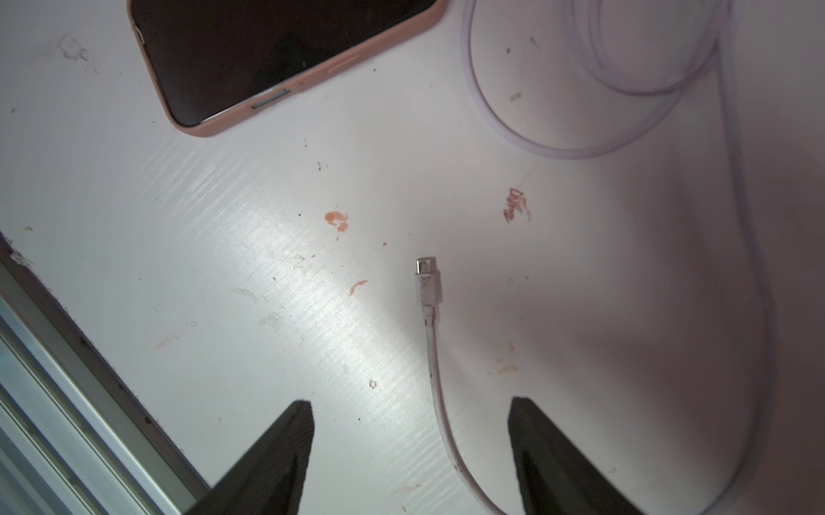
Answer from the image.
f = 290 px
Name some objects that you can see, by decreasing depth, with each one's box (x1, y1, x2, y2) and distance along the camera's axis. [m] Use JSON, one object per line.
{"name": "smartphone in pink case", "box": [128, 0, 447, 136], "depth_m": 0.146}
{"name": "white charging cable", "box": [416, 0, 778, 515], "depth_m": 0.134}

